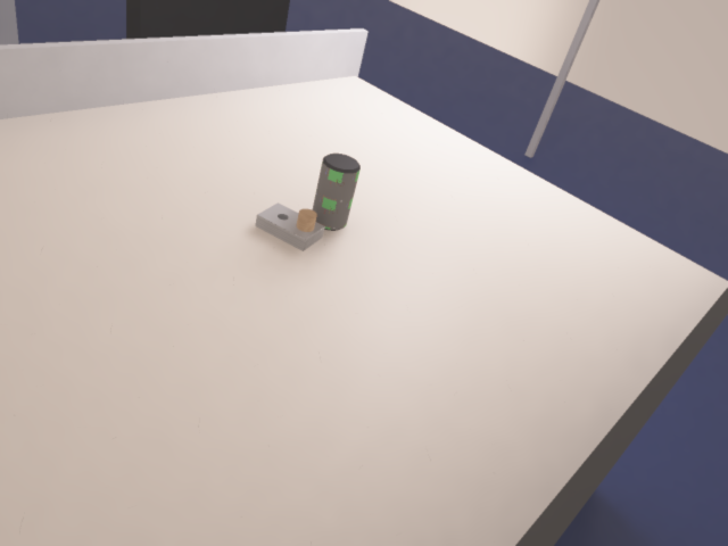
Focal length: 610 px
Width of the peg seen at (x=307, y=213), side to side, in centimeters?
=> 3.0
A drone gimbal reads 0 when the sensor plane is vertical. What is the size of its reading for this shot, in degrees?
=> 35
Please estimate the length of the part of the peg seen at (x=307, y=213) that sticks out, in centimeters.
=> 2.7
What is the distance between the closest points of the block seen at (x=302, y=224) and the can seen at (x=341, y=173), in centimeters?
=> 2.0
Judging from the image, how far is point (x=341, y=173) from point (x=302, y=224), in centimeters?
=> 10.7
